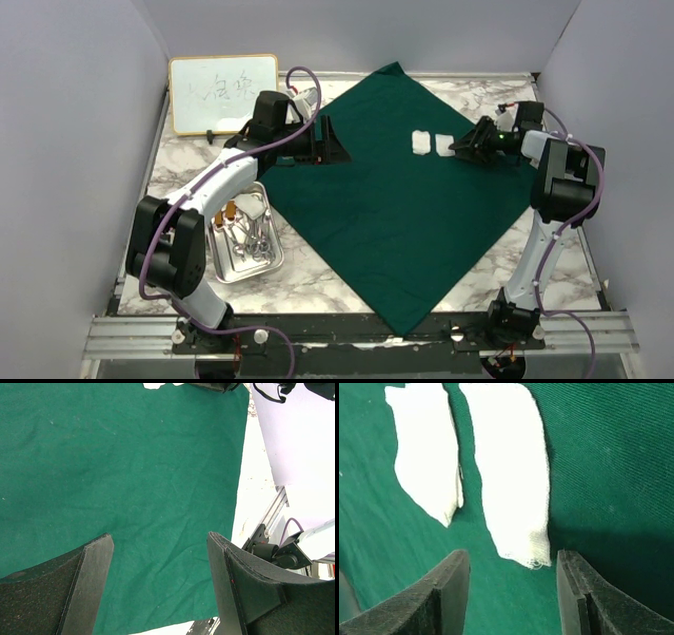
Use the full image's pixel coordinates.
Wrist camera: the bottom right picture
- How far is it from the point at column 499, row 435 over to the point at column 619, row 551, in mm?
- about 65 mm
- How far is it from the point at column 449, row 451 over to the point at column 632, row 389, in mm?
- about 110 mm
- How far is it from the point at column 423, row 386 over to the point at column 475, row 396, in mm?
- about 45 mm
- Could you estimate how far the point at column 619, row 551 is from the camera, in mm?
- about 121 mm
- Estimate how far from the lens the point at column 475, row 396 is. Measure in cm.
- about 15.9 cm
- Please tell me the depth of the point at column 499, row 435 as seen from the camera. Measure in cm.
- about 15.4 cm
